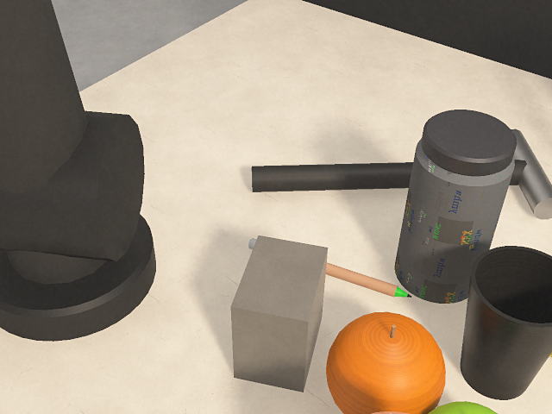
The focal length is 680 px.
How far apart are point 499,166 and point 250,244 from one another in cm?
22.5

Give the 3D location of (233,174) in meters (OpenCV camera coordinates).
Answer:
(-0.042, -0.032, 0.677)

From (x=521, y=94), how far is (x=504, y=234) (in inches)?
10.07

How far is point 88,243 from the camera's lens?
1.526 feet

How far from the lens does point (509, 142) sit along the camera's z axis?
1.546 ft

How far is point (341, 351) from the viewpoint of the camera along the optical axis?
441mm

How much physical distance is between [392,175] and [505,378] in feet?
0.785

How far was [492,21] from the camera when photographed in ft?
3.144

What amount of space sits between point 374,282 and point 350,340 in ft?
0.403

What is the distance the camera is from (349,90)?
2.629 feet

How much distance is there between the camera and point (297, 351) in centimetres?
45.9

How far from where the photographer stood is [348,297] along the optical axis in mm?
556

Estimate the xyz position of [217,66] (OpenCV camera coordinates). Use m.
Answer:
(-0.072, -0.172, 0.840)

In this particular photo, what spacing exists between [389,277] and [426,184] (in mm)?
118

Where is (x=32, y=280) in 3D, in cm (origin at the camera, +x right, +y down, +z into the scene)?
(-18.4, 5.6, 51.8)

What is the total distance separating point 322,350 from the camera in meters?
0.516

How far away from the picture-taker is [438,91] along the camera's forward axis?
80.3 centimetres
